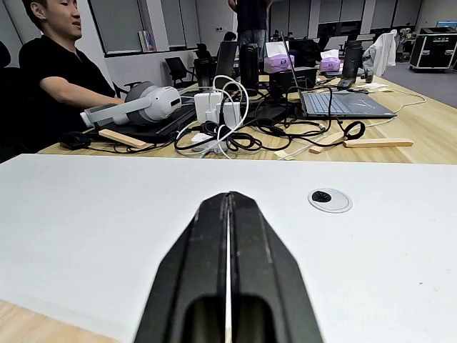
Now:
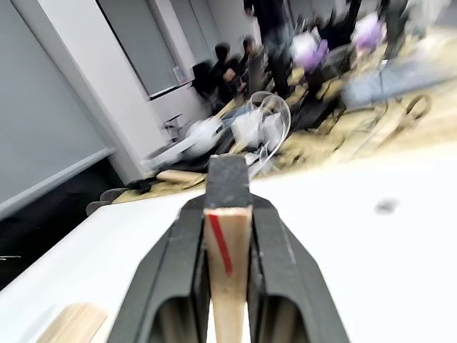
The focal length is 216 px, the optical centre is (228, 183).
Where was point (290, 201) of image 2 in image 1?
[231, 183]
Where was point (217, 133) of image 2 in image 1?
[172, 105]
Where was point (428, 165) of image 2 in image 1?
[350, 175]
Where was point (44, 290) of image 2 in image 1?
out of view
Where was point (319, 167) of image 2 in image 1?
[263, 160]
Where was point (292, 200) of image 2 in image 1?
[232, 182]
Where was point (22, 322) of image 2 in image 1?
out of view
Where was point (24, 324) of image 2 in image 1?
out of view
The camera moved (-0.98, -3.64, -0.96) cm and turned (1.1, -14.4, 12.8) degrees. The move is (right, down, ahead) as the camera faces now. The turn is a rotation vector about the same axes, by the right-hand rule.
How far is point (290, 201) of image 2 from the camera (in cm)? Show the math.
In image 1: (231, 183)
Lens distortion: small
Without the rotation = (231, 183) rotated by (-1.1, 14.4, -12.8) degrees = (287, 180)
Shift in y = 180 - 201 = -21 px
Pixels from centre = 180 - 183 = -3 px
Depth = (focal length · move down - pixels from centre · move ahead) / shift = (216 · (-3.64) - (-3) · (-0.96)) / (-21) = (-786.24 - 2.88) / (-21) = -789.12 / (-21) = 37.6 cm
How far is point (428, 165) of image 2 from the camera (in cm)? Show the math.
In image 1: (350, 175)
Lens distortion: small
Without the rotation = (350, 175) rotated by (-1.1, 14.4, -12.8) degrees = (429, 139)
Shift in y = 139 - 165 = -26 px
Pixels from centre = 139 - 183 = -44 px
Depth = (focal length · move down - pixels from centre · move ahead) / shift = (216 · (-3.64) - (-44) · (-0.96)) / (-26) = (-786.24 - 42.24) / (-26) = -828.48 / (-26) = 31.9 cm
